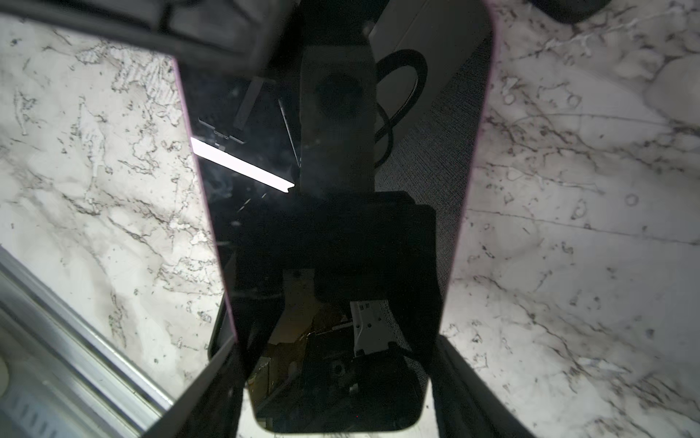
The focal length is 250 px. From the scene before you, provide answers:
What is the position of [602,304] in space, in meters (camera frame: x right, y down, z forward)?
(0.137, 0.046, 0.128)

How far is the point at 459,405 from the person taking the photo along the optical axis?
65 mm

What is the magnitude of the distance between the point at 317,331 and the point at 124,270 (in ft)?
0.574

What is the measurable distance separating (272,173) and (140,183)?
0.501 ft

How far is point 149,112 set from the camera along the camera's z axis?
158 millimetres

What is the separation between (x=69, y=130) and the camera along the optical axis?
0.170 metres

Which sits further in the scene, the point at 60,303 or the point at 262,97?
the point at 60,303

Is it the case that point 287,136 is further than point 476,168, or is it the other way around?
point 476,168

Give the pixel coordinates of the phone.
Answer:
[333,227]

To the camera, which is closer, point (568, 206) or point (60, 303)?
point (568, 206)

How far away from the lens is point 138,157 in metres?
0.163

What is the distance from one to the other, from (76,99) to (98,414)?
0.229 m

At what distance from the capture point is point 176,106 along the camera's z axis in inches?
6.07

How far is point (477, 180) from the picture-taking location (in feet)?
0.427

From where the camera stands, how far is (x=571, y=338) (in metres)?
0.132

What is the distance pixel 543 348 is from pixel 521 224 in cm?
6.7

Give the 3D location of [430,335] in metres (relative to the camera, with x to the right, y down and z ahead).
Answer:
(0.031, 0.040, 0.084)

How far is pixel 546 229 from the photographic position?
0.419ft
